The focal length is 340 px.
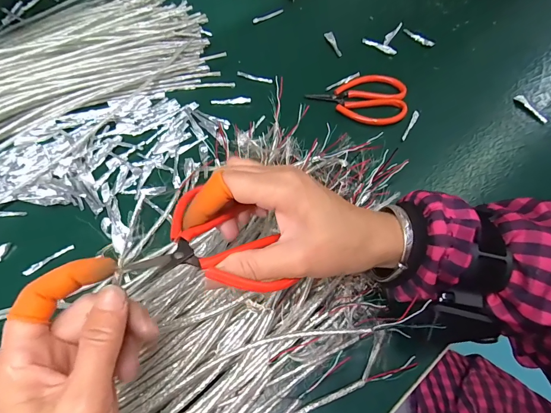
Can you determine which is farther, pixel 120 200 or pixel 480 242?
pixel 120 200

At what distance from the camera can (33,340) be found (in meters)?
0.178

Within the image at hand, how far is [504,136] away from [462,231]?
0.696 feet

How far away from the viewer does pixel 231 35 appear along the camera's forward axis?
1.479ft

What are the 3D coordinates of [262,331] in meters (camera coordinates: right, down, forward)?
(-0.010, 0.096, 0.261)

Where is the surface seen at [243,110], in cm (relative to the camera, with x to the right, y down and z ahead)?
(-3.8, -11.3, 39.8)

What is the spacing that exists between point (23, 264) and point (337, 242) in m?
0.304

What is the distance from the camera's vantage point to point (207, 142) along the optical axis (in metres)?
0.374

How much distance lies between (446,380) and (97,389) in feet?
1.427

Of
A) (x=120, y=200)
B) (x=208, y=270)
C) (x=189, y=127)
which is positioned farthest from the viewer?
(x=189, y=127)

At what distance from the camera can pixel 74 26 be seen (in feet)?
1.351

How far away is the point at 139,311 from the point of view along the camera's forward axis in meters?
0.201

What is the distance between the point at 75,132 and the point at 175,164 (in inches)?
4.95

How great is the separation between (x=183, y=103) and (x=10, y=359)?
30.5 cm

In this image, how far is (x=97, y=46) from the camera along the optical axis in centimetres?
39.5

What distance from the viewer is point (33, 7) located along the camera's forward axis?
1.584 feet

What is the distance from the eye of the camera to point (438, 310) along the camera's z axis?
0.240 meters

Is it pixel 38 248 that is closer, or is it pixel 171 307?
pixel 171 307

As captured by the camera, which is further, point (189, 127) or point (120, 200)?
point (189, 127)

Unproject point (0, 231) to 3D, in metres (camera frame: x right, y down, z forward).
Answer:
(-0.273, 0.024, 0.339)

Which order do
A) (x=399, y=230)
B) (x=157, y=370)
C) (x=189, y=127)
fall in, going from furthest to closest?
(x=189, y=127) → (x=157, y=370) → (x=399, y=230)

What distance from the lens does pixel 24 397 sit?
163 mm

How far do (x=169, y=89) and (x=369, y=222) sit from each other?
1.013 feet
